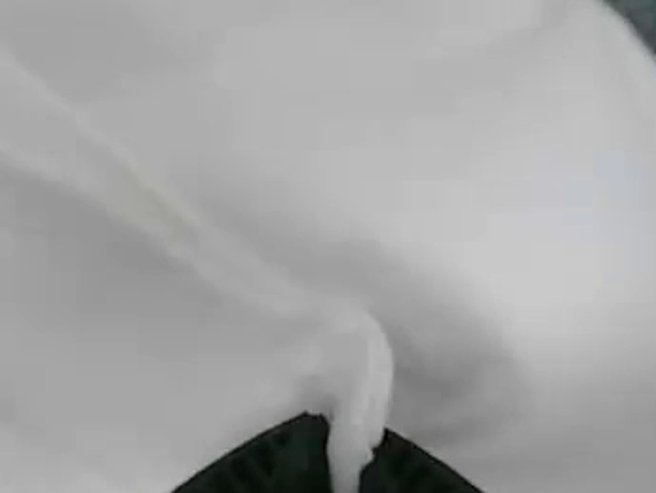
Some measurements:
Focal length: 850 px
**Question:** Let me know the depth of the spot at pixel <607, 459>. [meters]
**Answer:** 0.137 m

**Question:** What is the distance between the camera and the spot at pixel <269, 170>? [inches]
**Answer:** 5.1 in

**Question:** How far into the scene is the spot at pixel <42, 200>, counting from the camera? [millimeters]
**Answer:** 132 mm

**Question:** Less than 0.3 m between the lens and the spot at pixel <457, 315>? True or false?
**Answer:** True

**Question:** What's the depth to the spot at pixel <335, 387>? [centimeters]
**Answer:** 13.4 cm

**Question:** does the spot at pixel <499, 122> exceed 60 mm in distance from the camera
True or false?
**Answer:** True

